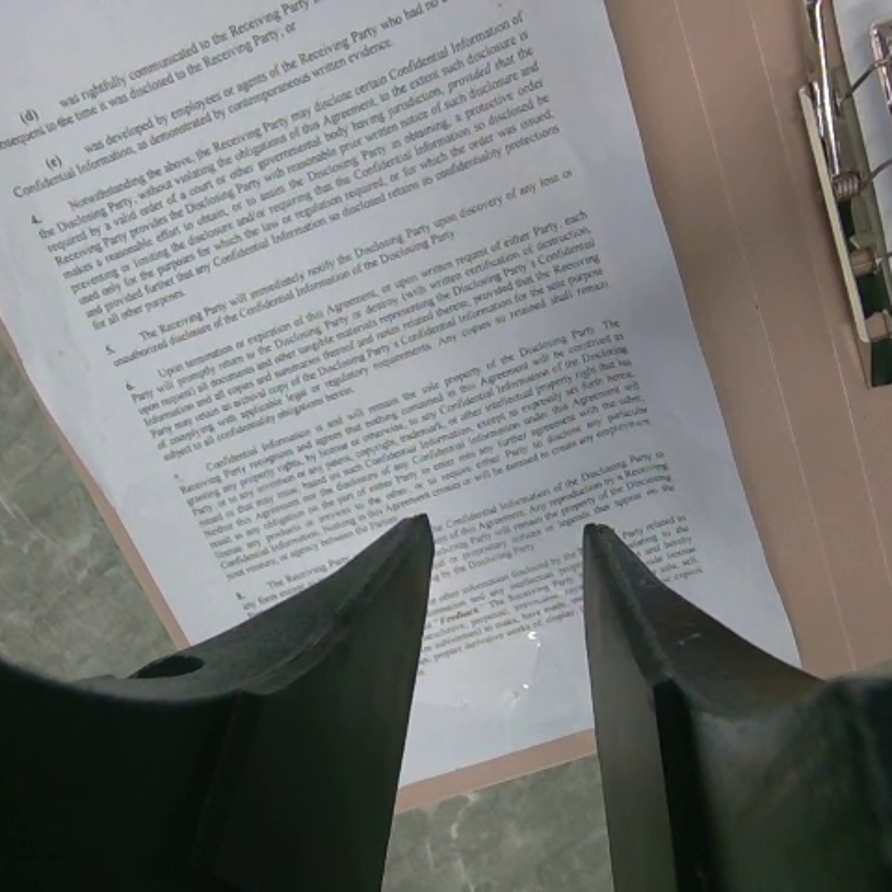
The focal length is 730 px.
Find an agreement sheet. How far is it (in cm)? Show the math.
Pixel: (322, 264)
Opposite edges: (62, 427), (667, 245)
Span in the image = √((667 - 62)² + (427 - 245)²) = 632 px
Real span ≈ 20.8 cm
Depth = focal length × real span / span in the image = 730 × 20.8 / 632 = 24.0 cm
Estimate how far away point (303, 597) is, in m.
0.100
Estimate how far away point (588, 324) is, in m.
0.232
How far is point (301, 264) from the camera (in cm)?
22.9
